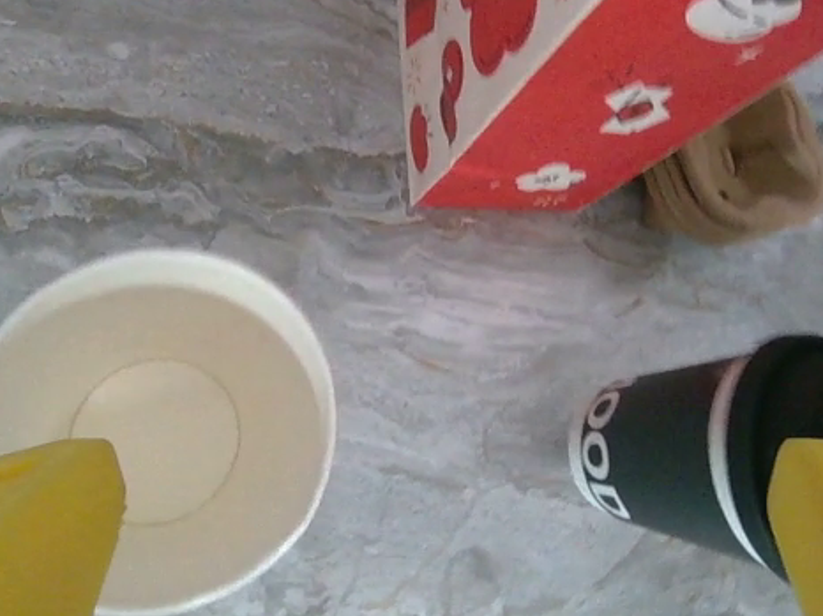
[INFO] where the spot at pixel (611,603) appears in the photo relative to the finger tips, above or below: below
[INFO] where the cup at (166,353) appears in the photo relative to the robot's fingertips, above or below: above
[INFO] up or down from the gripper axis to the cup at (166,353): down
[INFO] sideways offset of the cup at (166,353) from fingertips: left by 105mm
